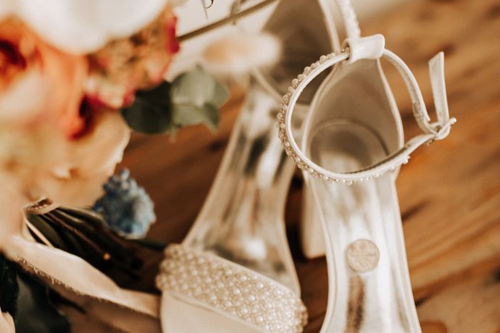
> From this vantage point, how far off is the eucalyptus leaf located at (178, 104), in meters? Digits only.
0.326
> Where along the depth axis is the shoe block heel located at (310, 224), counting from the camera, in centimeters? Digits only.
43.6
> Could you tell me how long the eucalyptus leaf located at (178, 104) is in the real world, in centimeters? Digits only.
4.6
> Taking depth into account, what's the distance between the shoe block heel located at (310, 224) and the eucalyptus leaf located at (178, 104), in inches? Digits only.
5.5
